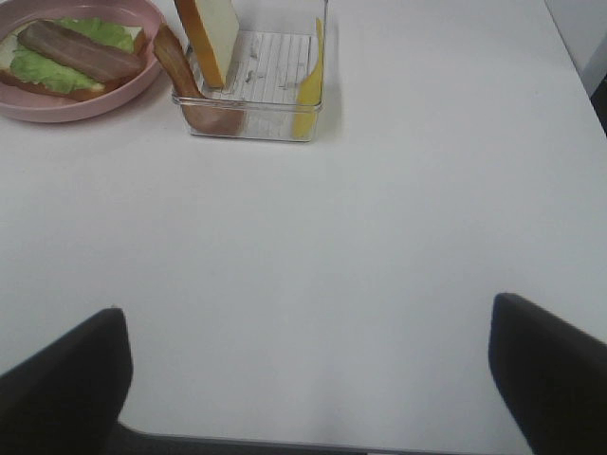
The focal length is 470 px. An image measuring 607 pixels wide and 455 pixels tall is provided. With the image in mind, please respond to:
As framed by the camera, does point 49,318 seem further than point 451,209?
No

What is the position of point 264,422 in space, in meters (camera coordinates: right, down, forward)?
(-0.025, 0.136, 0.306)

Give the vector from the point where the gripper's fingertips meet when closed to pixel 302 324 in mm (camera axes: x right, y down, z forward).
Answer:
(-1, 52, 224)

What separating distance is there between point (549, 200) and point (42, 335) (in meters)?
0.418

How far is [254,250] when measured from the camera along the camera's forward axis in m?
0.380

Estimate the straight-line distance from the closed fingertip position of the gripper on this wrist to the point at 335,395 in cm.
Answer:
21.8

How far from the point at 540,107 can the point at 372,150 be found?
0.188 meters

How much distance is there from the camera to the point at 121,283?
36.0 cm

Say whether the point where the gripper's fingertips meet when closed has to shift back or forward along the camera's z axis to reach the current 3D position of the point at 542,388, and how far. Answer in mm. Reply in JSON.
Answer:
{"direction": "back", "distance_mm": 22}

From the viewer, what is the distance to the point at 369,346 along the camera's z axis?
1.105ft

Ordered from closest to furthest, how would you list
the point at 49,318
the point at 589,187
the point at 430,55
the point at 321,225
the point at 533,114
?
the point at 49,318 < the point at 321,225 < the point at 589,187 < the point at 533,114 < the point at 430,55

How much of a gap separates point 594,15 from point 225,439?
0.542 meters

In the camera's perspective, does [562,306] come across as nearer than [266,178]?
Yes

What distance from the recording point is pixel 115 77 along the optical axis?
0.459m

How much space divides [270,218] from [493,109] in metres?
0.261

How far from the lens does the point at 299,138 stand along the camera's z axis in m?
0.446

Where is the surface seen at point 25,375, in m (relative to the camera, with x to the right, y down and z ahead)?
(-0.050, 0.030, 0.086)

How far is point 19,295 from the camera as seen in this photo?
352 millimetres

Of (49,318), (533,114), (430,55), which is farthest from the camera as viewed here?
(430,55)

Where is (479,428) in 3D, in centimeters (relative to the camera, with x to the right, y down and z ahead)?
(11.3, 14.0, 30.8)

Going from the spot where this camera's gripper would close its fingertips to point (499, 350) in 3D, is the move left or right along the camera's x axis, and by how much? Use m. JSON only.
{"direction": "right", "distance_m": 0.047}

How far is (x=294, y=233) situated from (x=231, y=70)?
0.219m

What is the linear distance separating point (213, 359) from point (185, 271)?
7.4cm

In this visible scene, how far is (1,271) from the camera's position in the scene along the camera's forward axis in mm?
363

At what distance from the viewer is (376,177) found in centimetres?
42.8

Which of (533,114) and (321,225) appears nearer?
(321,225)

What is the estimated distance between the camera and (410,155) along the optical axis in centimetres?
44.5
